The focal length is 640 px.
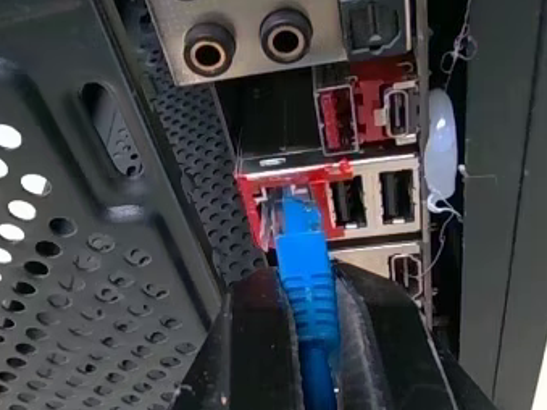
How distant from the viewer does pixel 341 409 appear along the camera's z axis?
0.080m

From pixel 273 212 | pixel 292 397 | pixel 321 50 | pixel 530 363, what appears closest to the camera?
pixel 292 397

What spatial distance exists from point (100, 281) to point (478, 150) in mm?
72

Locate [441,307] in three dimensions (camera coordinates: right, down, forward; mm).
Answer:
(36, 22, 139)

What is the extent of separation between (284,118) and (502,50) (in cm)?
4.2

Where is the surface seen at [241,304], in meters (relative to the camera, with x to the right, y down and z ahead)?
(-0.004, 0.013, 0.080)

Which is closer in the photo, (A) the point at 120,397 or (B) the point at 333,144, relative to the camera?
(B) the point at 333,144

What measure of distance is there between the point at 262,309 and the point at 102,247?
0.049 metres

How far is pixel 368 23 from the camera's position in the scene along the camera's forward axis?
0.088 metres

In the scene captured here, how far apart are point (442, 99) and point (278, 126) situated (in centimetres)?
2.9

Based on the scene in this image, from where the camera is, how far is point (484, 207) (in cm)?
10.9

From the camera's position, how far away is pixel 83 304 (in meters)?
0.127

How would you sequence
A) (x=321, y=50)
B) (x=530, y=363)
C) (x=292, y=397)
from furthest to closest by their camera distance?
(x=530, y=363) → (x=321, y=50) → (x=292, y=397)

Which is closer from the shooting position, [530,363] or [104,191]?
[104,191]

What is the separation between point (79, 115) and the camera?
0.097m

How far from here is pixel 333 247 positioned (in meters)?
0.125

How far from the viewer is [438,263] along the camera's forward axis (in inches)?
5.07

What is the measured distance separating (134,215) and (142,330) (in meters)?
0.036

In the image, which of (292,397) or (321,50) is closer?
(292,397)

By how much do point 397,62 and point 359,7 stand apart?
14 millimetres

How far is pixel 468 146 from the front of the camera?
0.328 ft

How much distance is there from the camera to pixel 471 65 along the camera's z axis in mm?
89

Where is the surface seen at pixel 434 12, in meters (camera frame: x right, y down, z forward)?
(0.023, -0.028, 0.095)
